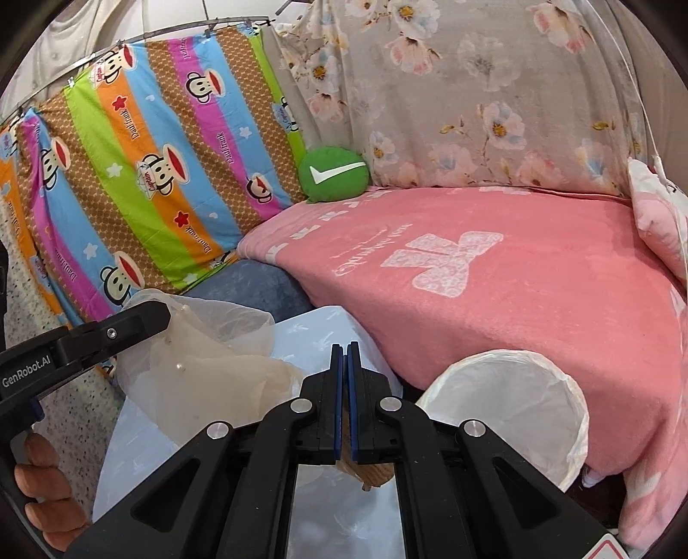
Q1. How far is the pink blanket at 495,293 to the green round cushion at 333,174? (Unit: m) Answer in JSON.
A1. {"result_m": 1.024}

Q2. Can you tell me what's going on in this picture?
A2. Black grippers, one with a hand beside it, are held over a pale blue surface with a translucent plastic bag, next to a bed and some patterned curtains.

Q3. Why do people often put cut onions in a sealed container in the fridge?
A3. To contain the smell and keep them fresh

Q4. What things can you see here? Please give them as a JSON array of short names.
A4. ["black grippers", "hand", "translucent plastic bag", "white-lined round container", "pink blanket", "green round cushion", "striped cartoon curtain", "floral curtain", "pink and white pillow", "pale blue surface"]

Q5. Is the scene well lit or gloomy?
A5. Fairly bright and evenly lit

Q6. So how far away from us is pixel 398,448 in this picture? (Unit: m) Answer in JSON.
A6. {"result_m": 0.066}

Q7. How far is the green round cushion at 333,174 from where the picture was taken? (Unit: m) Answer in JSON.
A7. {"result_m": 1.210}

